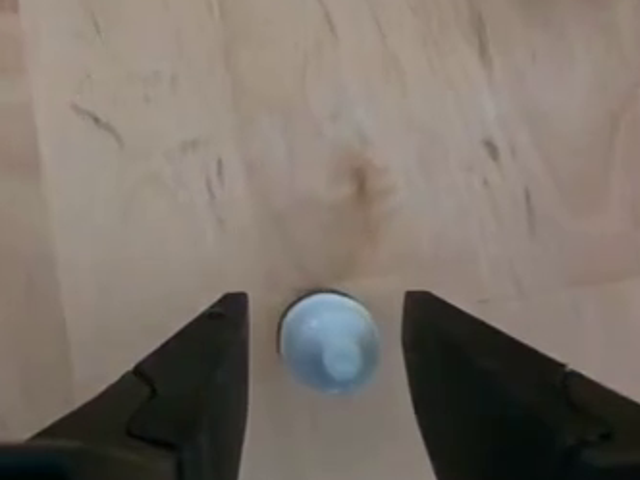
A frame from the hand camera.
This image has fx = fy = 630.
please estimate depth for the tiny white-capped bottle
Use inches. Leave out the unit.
4
